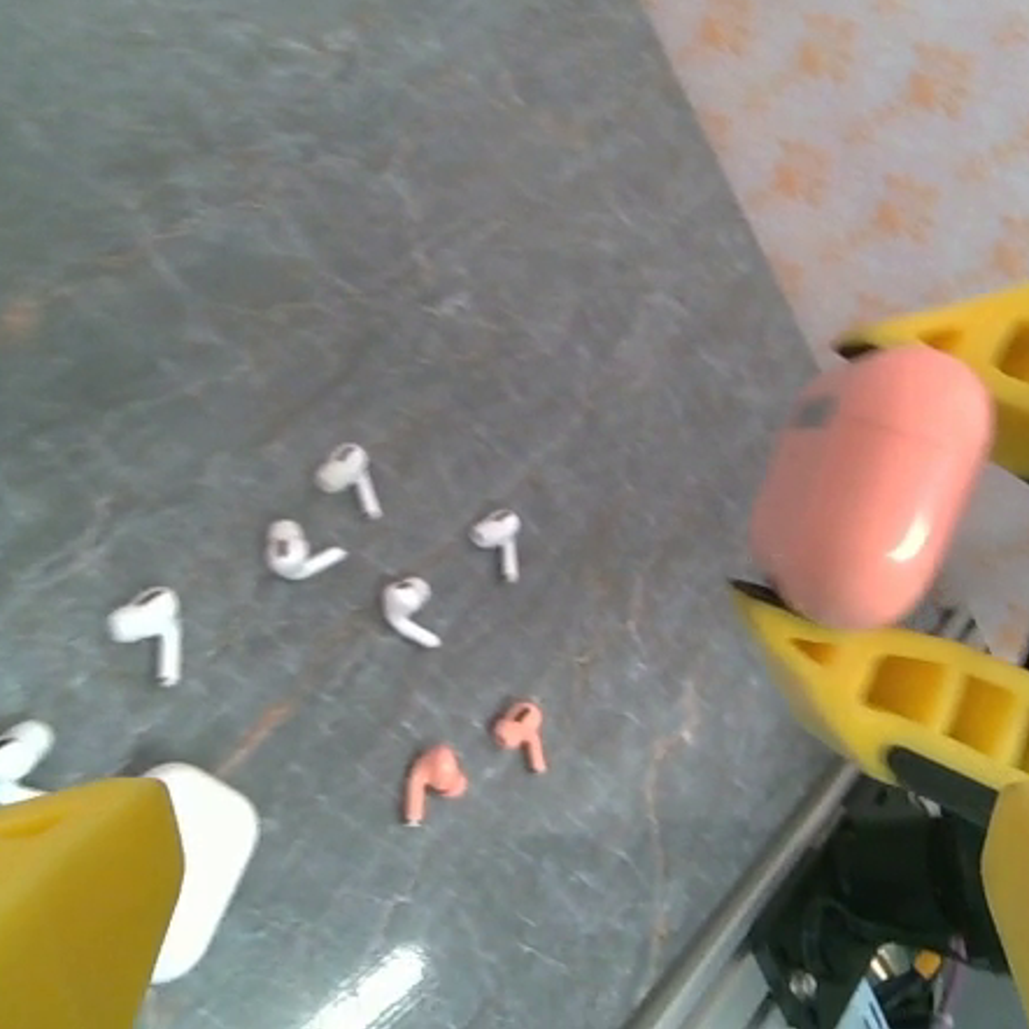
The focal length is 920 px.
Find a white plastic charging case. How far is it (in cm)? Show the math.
Pixel: (215, 815)
Edge pixels: (200, 772), (206, 952)
Size in pixels = √((206 - 200)² + (952 - 772)²) = 180 px
Physical size ≈ 5.4 cm
Distance from the camera = focal length × physical size / size in pixels = 920 × 5.4 / 180 = 27.6 cm
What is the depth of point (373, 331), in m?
0.429
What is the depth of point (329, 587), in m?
0.369
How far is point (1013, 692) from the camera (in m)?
0.146
